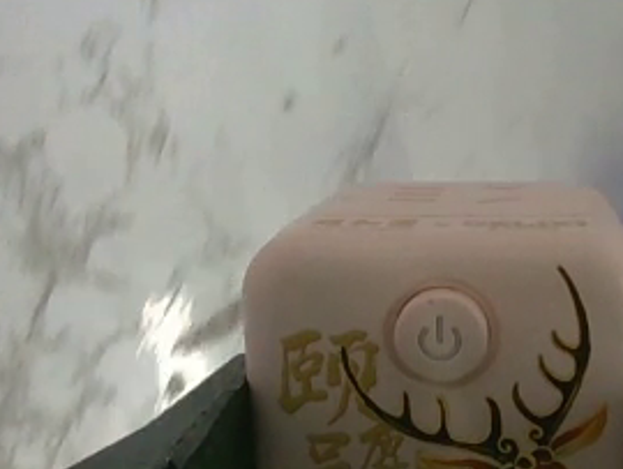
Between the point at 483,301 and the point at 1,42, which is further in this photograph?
the point at 1,42

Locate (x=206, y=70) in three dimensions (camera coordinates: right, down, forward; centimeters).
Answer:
(-3.0, -4.8, 27.9)

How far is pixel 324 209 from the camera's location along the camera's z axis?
0.468 ft

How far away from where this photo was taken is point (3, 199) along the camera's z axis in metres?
0.28

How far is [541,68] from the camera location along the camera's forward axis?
0.27 metres

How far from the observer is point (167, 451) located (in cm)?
10.5

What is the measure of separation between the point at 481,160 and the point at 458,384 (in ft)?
0.54

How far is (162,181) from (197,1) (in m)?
0.05

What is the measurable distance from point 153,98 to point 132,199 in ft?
0.10

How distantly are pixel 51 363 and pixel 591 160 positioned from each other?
175mm

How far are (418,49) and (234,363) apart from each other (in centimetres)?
15.9

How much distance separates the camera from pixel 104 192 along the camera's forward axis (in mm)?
282

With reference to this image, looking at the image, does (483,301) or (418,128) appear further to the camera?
(418,128)

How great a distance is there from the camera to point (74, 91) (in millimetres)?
281

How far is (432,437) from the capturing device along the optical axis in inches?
4.81

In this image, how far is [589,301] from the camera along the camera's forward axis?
0.11 m

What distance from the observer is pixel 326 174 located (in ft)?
0.91

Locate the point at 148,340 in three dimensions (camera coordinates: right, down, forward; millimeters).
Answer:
(-48, 32, 284)

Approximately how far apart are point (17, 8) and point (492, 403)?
0.700 ft

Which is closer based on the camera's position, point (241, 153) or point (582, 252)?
point (582, 252)

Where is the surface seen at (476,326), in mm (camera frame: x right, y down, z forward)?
(22, 12, 116)
